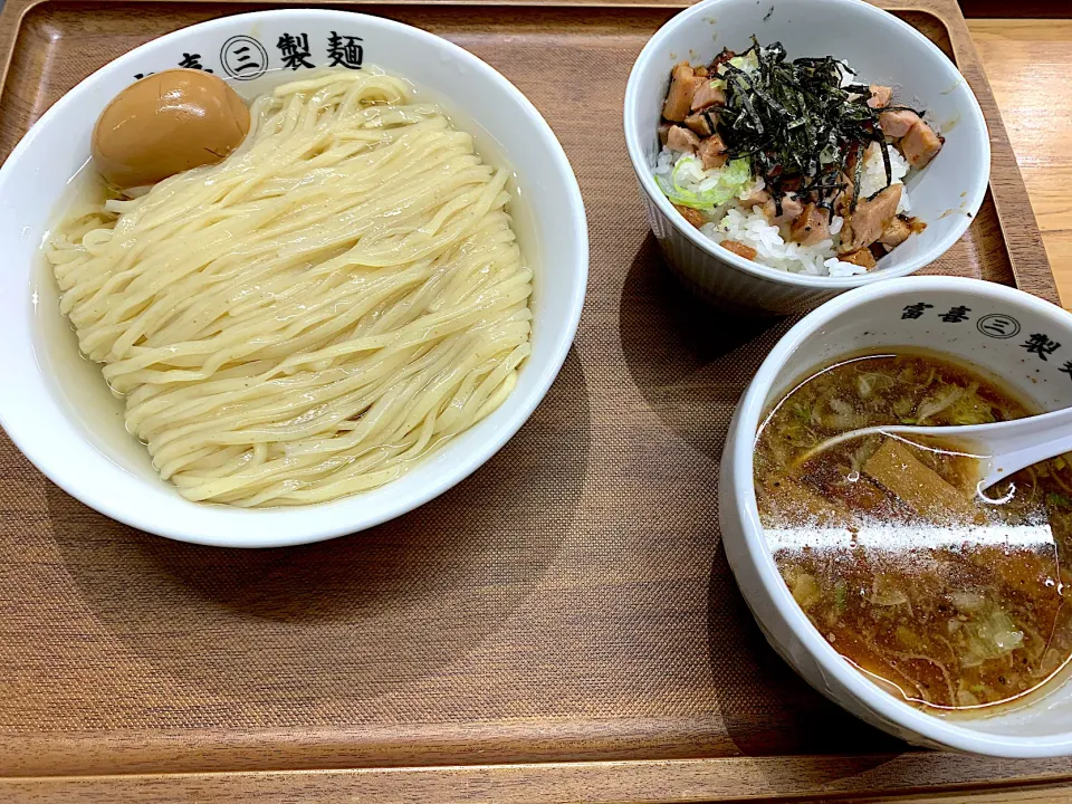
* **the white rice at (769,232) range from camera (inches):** 12.5
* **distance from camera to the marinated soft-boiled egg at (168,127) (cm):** 30.4
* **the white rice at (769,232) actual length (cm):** 9.0
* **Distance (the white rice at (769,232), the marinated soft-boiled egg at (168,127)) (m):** 0.208
